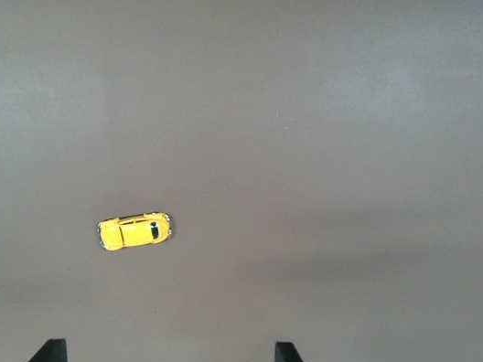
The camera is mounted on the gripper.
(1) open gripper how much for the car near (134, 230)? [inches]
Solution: ~1.8 in
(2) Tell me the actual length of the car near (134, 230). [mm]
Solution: ~111 mm
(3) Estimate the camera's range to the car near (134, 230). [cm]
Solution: ~52.5 cm
